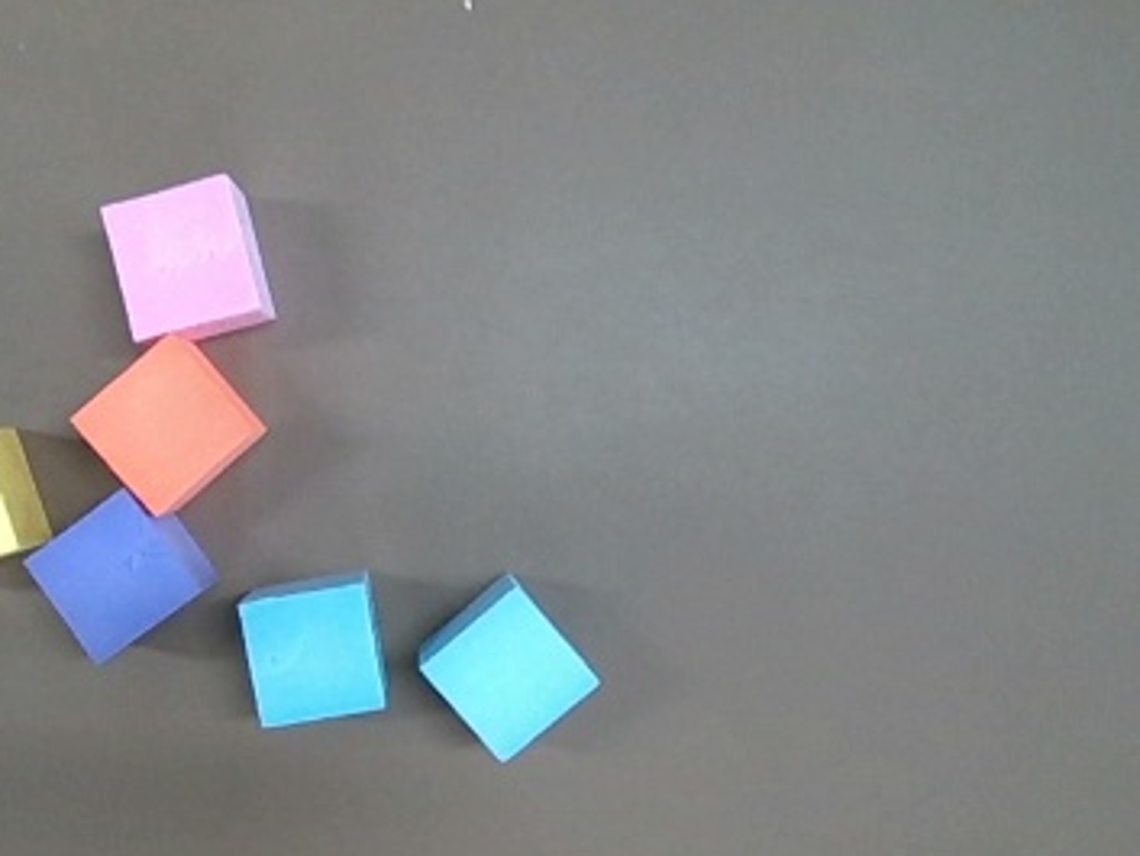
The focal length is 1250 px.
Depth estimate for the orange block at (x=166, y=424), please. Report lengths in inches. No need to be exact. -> 22
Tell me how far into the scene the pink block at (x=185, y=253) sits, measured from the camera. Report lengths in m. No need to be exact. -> 0.56
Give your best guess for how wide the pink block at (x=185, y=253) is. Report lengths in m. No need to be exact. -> 0.06
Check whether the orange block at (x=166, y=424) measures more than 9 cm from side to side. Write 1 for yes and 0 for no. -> 0
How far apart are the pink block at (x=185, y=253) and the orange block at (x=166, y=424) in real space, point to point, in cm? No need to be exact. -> 8
